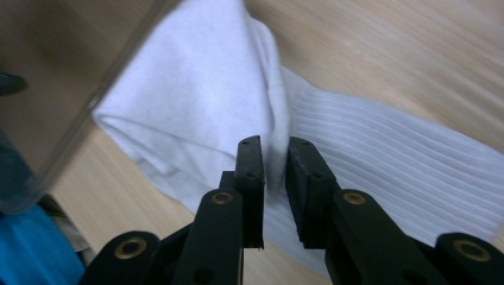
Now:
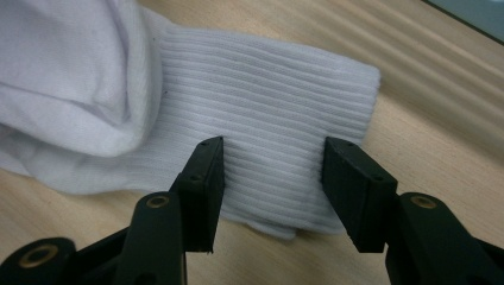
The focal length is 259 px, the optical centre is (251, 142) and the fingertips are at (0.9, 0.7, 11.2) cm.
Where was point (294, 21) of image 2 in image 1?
[436, 94]
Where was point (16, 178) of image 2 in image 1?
[166, 199]
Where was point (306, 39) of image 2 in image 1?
[447, 114]
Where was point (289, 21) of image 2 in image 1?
[431, 94]
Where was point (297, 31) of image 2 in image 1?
[440, 105]
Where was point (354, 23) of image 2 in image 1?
out of view
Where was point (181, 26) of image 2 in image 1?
[321, 90]
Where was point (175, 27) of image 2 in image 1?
[314, 90]
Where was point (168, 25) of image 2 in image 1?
[307, 87]
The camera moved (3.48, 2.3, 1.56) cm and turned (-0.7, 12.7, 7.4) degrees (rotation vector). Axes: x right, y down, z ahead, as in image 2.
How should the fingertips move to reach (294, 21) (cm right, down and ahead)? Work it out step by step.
Match in image 1: (436, 94)
Lens distortion: small
Without the rotation = (436, 94) rotated by (0.7, -12.7, -7.4) degrees = (354, 79)
Parallax in x = 354 - 294 = 60 px
Pixels from centre = 354 - 251 = 103 px
Depth = (focal length * move right - pixels from centre * move ahead) / parallax = (259 * 3.48 - 103 * 1.56) / 60 = (901.32 - 160.68) / 60 = 740.64 / 60 = 12.3 cm
Right of the camera = (x - centre x) * depth / focal length = (294 - 251) * 12.3 / 259 = 2.0 cm
Down from the camera = (y - centre y) * depth / focal length = (21 - 142) * 12.3 / 259 = -5.7 cm
Offset = (right, down, depth) - fingertips = (2.0, -5.7, 12.3) - (0.9, 0.7, 11.2) = (1.1, -6.4, 1.1) cm
Would closing now pinch that exact spot? no
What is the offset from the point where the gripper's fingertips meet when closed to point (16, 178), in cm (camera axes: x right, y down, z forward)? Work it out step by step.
Match in image 1: (166, 199)
Lens distortion: small
Without the rotation = (166, 199) rotated by (0.7, -12.7, -7.4) degrees = (106, 217)
Parallax in x = 106 - 16 = 90 px
Pixels from centre = 106 - 251 = -145 px
Depth = (focal length * move right - pixels from centre * move ahead) / parallax = (259 * 3.48 - (-145) * 1.56) / 90 = (901.32 - (-226.2)) / 90 = 1127.52 / 90 = 12.5 cm
Right of the camera ≈ -11.5 cm
Down from the camera ≈ 1.8 cm
Offset = (right, down, depth) - fingertips = (-11.5, 1.8, 12.5) - (0.9, 0.7, 11.2) = (-12.4, 1.1, 1.3) cm
Would closing now pinch that exact spot? no
